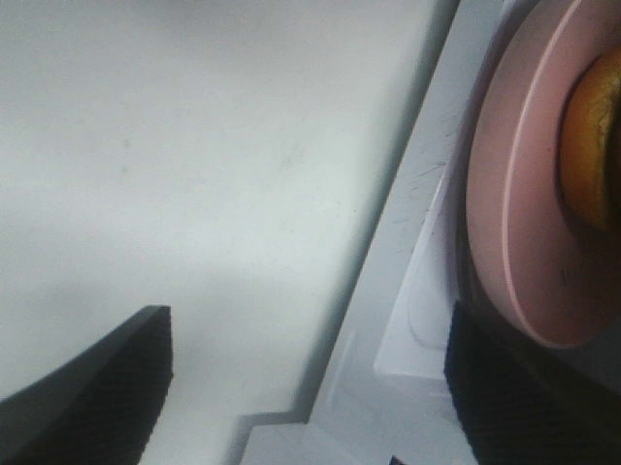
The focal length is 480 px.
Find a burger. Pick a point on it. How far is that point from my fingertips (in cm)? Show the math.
Where the fingertips would meet: pixel (310, 339), depth ≈ 12.0 cm
Burger: pixel (596, 137), depth ≈ 26.0 cm
Forward = object depth - fingertip depth = 26.0 - 12.0 = 14.0 cm
Right of the fingertips ≈ 15.2 cm
Down from the fingertips ≈ -7.2 cm
Distance = sqrt(forward^2 + right^2 + down^2) = sqrt(14.0^2 + 15.2^2 + (-7.2)^2) = 21.9 cm
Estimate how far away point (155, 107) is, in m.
0.194
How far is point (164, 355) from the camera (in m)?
0.113
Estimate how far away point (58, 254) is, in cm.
18.3
